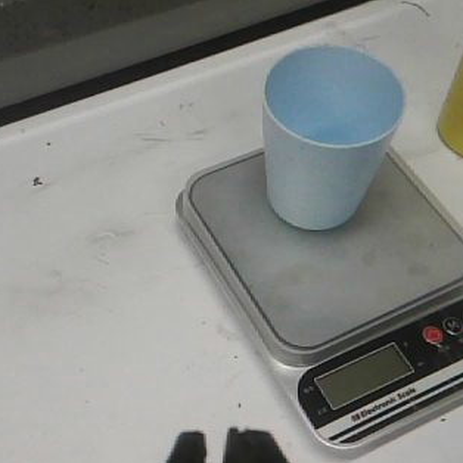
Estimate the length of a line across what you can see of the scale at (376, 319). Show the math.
True span ≈ 14.4 cm
Opposite edges: (253, 337), (447, 216)
Span in pixels = √((447 − 253)² + (337 − 216)²) = 229 px
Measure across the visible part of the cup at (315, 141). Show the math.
True span ≈ 10.0 cm
Opposite edges: (283, 219), (354, 49)
Span in pixels = √((354 − 283)² + (219 − 49)²) = 184 px
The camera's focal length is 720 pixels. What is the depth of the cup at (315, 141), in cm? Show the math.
Depth = focal length × true span ÷ span in pixels = 720 × 10.0 ÷ 184 = 39.1 cm
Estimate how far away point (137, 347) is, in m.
0.433
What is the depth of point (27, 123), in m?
0.526
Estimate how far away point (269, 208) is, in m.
0.443
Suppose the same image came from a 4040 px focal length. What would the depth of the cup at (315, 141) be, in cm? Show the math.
Depth = focal length × true span ÷ span in pixels = 4040 × 10.0 ÷ 184 = 219.6 cm
